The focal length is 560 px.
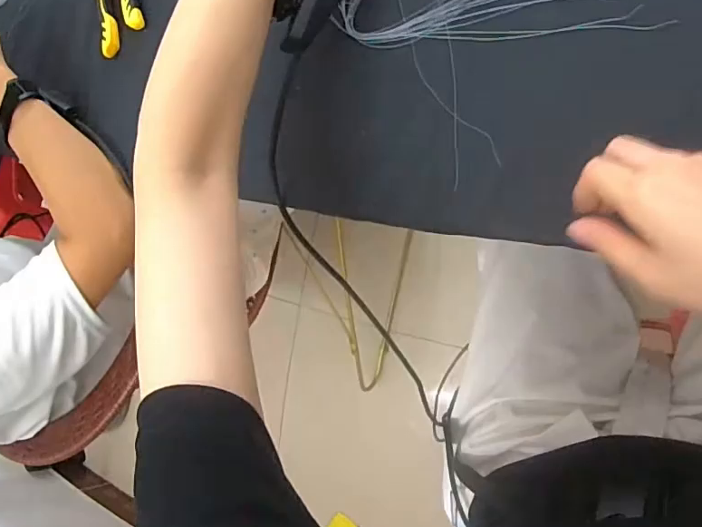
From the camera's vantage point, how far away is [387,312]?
1.13 meters

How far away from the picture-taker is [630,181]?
21.6 centimetres

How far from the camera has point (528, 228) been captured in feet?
1.06

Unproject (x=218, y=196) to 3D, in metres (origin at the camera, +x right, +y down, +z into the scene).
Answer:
(-0.065, -0.030, 0.265)

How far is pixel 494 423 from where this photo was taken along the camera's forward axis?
0.47 m

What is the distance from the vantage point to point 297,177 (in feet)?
1.26

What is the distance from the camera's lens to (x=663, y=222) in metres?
0.20

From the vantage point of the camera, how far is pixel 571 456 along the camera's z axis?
42.5 centimetres

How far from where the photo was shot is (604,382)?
1.513 feet

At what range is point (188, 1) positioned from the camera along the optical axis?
0.26 meters
